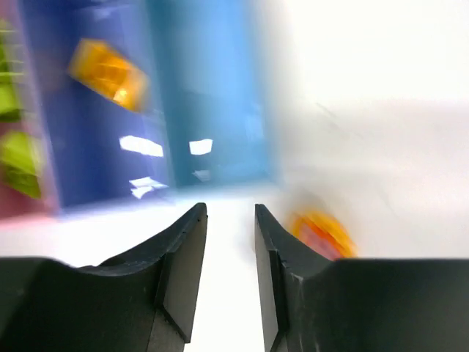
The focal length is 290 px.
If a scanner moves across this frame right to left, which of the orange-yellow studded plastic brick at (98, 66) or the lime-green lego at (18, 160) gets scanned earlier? the orange-yellow studded plastic brick
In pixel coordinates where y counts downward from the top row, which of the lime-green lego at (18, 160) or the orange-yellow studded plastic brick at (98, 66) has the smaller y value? the orange-yellow studded plastic brick
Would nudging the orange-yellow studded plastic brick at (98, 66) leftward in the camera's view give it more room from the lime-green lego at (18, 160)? no
